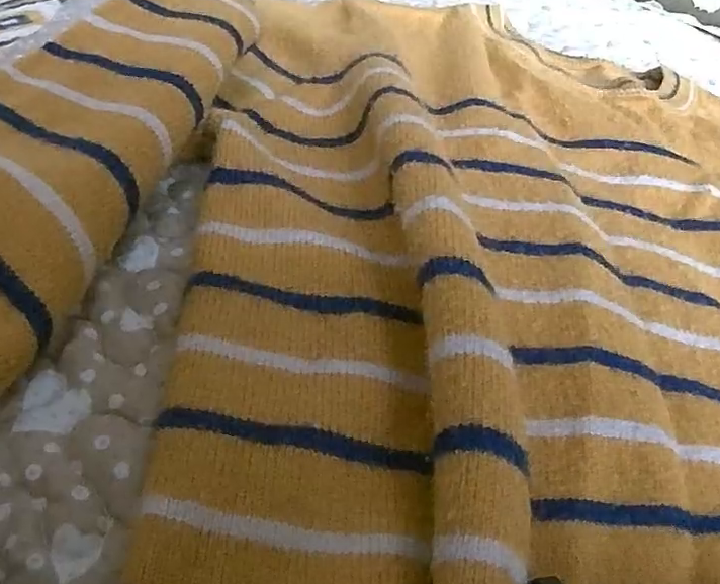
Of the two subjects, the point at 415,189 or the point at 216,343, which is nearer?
the point at 216,343

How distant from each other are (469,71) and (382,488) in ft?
0.707

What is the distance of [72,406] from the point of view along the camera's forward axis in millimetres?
123

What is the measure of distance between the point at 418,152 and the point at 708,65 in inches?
18.12

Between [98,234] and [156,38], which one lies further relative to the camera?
[156,38]

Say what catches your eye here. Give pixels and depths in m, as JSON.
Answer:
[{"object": "mustard-yellow sweater", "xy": [610, 432], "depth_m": 0.131}, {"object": "beige dotted quilt", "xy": [13, 533], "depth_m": 0.098}]

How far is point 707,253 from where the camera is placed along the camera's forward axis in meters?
0.210

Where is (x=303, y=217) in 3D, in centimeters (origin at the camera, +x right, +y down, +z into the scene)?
(-1.5, -2.1, 17.1)

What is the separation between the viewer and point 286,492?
109 millimetres

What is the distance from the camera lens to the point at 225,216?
0.166 m

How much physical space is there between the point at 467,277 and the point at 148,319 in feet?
0.252

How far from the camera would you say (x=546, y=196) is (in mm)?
201

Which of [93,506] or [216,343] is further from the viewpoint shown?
[216,343]

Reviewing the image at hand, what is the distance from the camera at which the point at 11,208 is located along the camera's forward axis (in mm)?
125

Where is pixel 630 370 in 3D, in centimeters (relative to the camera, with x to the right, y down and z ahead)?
(6.8, 1.7, 14.6)

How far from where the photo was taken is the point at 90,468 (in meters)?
0.113

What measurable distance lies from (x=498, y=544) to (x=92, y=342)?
100 mm

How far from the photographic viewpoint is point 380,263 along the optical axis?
0.162 meters
